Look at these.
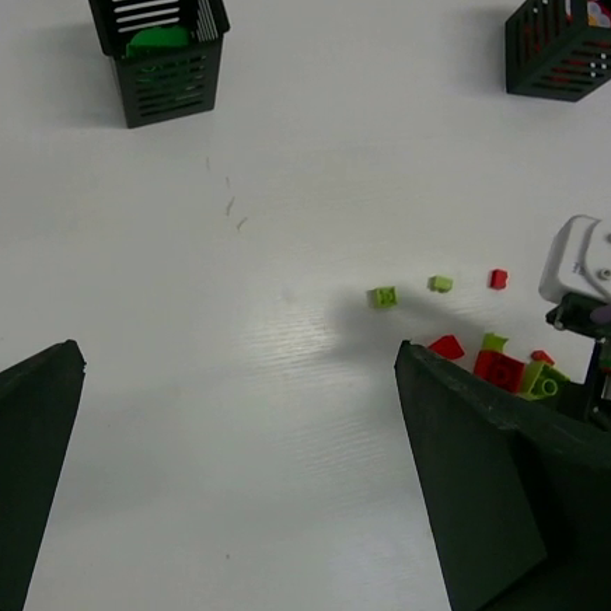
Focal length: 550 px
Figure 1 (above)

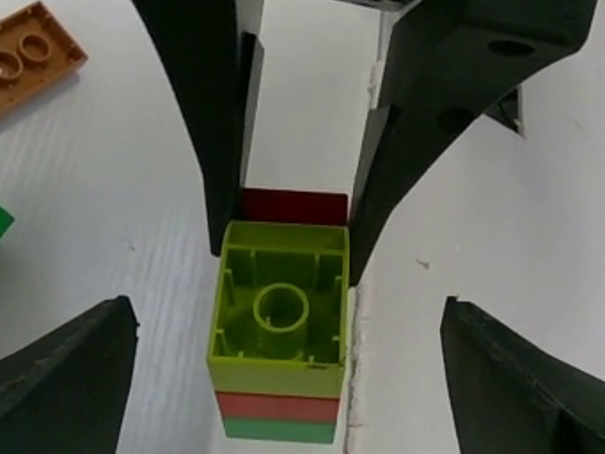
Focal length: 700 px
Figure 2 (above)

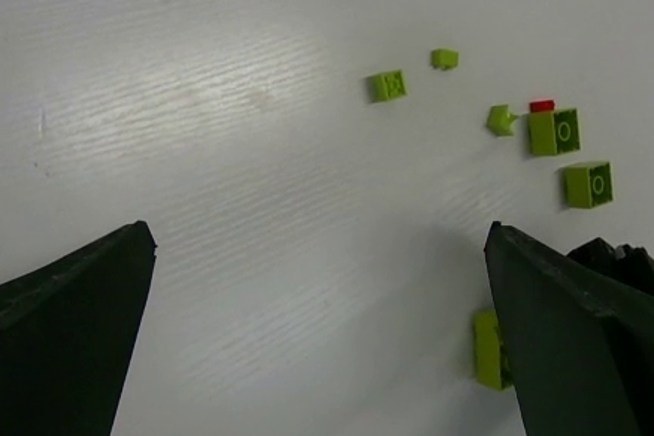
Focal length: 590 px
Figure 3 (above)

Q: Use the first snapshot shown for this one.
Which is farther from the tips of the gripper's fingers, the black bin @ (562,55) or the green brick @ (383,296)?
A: the black bin
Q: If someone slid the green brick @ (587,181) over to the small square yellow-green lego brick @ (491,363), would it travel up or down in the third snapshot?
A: down
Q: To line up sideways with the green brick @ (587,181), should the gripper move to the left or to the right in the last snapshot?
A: right
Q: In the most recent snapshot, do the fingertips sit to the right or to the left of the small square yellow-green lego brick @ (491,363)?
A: left
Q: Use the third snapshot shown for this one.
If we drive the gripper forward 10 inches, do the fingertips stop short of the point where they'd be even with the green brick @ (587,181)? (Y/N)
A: N
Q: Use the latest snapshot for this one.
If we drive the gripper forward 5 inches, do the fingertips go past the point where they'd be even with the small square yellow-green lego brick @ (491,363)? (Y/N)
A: Y
